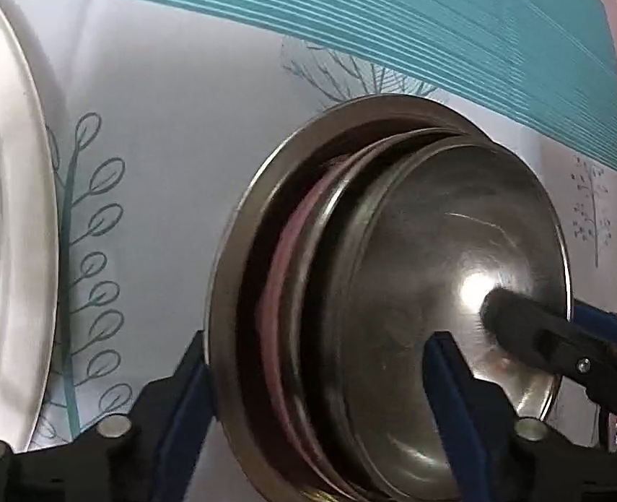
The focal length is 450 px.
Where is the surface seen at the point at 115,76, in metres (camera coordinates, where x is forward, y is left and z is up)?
(0.139, 0.069, 0.061)

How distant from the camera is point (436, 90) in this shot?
8.67 inches

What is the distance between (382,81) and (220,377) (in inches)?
6.22

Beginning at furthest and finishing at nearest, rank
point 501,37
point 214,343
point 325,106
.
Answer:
point 501,37 → point 325,106 → point 214,343

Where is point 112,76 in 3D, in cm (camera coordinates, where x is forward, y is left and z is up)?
(13.9, 7.0, 6.1)

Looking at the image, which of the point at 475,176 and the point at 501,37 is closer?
the point at 475,176

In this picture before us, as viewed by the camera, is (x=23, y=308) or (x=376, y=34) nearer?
(x=23, y=308)

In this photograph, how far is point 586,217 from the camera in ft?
1.008

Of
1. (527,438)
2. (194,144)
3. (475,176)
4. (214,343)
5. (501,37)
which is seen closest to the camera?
(527,438)

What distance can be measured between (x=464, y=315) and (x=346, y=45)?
0.132 m

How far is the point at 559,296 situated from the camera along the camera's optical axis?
154 millimetres

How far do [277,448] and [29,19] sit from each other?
164 mm

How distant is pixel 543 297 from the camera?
0.155 meters

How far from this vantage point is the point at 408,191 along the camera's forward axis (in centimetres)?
11.9

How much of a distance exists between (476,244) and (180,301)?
10.3 cm

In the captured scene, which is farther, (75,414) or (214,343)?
(75,414)

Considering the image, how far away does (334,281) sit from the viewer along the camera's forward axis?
0.101 m

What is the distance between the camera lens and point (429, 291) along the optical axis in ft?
0.449

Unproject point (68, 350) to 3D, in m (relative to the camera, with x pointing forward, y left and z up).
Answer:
(0.130, 0.080, -0.034)

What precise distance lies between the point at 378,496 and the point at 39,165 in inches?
5.35

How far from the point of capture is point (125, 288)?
0.141m

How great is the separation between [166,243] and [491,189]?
0.111m

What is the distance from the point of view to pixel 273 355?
0.349ft
